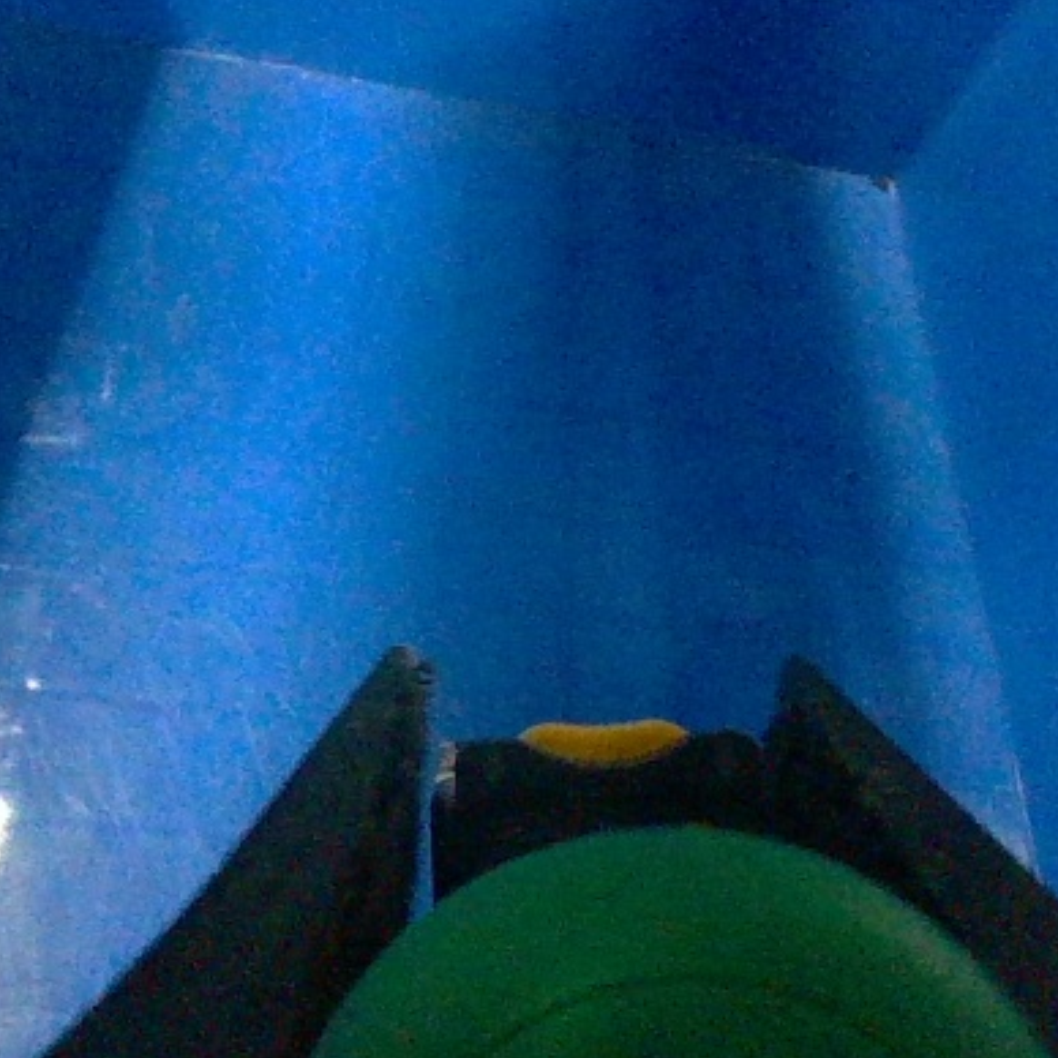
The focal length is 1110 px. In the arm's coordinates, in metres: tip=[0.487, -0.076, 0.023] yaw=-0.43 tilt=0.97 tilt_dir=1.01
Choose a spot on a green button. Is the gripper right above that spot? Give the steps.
Green button: at (688, 955)
Going straight down, the gripper lands at: (392, 841)
Error right in the picture ≈ -0.003 m
Error up in the picture ≈ -0.021 m
Picture right, in the arm's axes = (cos(yaw), sin(yaw)) = (cos(-0.43), sin(-0.43)) = (0.909, -0.417)
Picture up, in the arm's axes = (-sin(yaw), cos(yaw)) = (0.417, 0.909)
Move = error right · picture right + error up · picture up = -0.003 · (0.909, -0.417) + (-0.021) · (0.417, 0.909) = (-0.011, -0.018) m
New position = tip + move = (0.487, -0.076) + (-0.011, -0.018) = (0.476, -0.094) m
Length of the move = √((-0.011)² + (-0.018)²) = 0.021 m
Lined up (within 0.02 m)? 0.021 ≥ 0.02, so no
